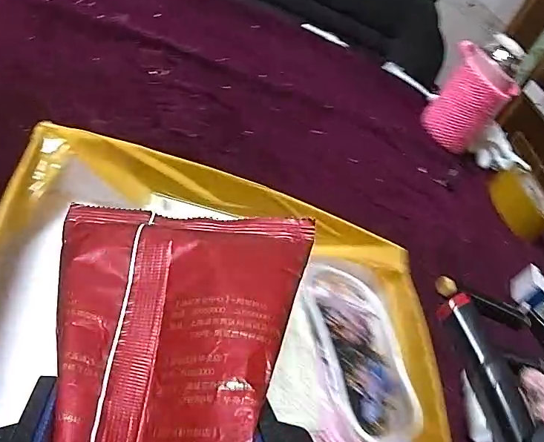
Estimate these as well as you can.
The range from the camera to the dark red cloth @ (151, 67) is 35.7 centimetres.
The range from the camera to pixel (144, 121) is 30.2 centimetres.
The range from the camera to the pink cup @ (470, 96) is 55.0 centimetres.
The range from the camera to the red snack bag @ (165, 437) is 8.7 centimetres.
